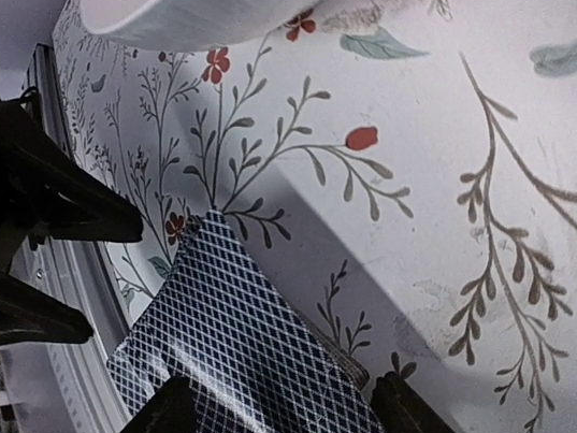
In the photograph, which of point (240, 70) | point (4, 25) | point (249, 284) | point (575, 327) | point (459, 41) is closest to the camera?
point (575, 327)

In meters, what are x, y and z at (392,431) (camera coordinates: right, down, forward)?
(0.027, 0.056, 0.082)

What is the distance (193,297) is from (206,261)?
13 mm

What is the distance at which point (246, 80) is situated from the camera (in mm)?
141

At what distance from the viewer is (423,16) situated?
0.097m

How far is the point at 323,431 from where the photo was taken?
92mm

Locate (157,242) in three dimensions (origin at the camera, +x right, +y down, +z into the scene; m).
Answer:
(-0.064, 0.013, 0.171)

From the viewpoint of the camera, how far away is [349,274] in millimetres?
111

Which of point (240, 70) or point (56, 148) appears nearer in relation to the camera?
point (56, 148)

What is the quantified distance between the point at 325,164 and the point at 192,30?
5.8cm

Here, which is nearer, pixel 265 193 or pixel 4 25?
pixel 265 193

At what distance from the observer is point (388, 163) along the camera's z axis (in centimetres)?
10.4

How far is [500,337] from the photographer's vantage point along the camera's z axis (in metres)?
0.082

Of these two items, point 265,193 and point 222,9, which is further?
point 265,193

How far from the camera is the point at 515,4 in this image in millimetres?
79

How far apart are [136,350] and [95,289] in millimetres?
121

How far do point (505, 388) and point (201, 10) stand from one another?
0.124m

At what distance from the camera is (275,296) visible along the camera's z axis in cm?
10.9

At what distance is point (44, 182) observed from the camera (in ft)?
0.385

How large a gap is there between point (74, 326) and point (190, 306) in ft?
0.134

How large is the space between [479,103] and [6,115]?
167 millimetres

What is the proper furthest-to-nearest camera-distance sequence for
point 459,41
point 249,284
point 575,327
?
1. point 249,284
2. point 459,41
3. point 575,327

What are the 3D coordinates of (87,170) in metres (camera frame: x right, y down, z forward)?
(-0.141, -0.032, 0.230)
